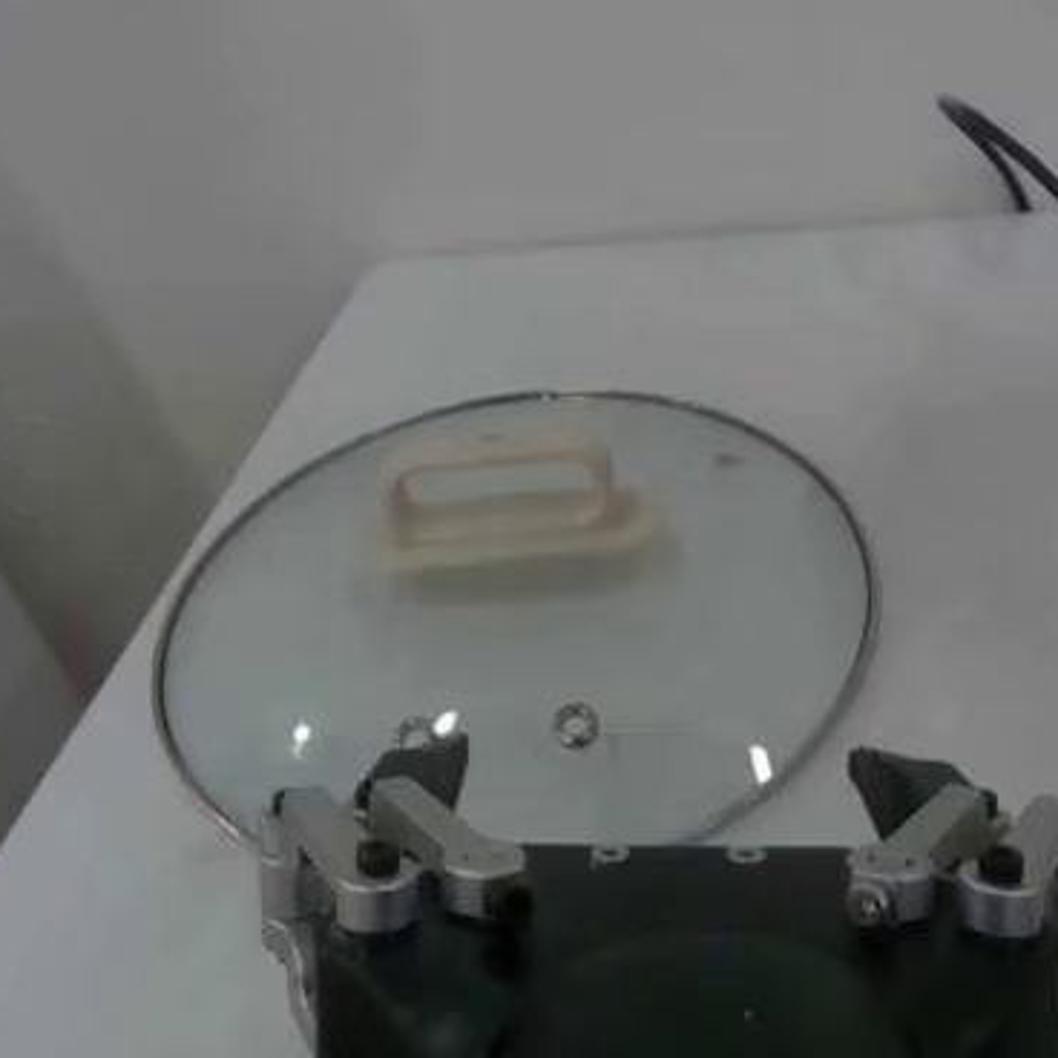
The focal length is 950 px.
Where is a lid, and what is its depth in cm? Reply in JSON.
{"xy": [559, 573], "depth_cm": 37.5}
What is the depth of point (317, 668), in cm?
34.8
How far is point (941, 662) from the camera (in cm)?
33.4
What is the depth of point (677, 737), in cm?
31.0
